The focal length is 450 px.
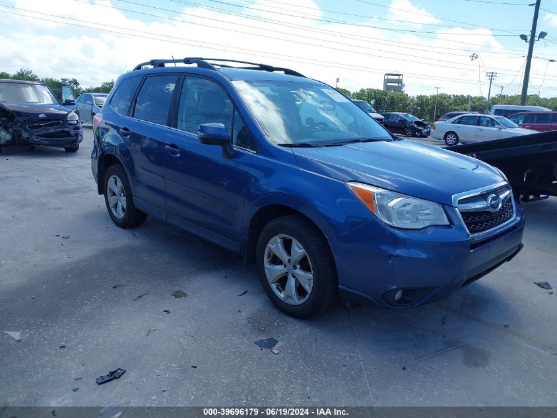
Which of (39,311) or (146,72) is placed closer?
(39,311)

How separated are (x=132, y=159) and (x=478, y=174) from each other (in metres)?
3.47

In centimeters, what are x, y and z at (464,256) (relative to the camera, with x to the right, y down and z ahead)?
(119, 30, 289)

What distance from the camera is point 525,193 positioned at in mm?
6634

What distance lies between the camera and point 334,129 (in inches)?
160

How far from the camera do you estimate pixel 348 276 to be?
2.99 m

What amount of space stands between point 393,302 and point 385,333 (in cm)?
53

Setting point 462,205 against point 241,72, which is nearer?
point 462,205

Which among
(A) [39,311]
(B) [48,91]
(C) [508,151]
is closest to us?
(A) [39,311]

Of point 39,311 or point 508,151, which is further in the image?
point 508,151

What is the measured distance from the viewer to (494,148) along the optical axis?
663 cm

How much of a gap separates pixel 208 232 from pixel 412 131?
78.3 ft

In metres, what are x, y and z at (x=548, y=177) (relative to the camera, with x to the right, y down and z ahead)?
(3.84, -0.45, 6.41)

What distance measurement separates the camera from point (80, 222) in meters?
5.88

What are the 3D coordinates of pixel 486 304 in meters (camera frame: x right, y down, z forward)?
(1.78, 0.81, 3.85)

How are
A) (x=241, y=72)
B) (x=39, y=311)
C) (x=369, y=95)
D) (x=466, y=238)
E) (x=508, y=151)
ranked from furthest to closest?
1. (x=369, y=95)
2. (x=508, y=151)
3. (x=241, y=72)
4. (x=39, y=311)
5. (x=466, y=238)

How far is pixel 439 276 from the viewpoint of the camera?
2.84 metres

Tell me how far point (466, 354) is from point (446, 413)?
689 mm

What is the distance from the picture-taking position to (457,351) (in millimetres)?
3112

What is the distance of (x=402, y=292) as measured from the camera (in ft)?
9.59

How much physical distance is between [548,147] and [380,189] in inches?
166

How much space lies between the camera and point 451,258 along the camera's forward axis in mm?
2835

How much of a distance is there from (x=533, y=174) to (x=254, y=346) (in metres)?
5.38
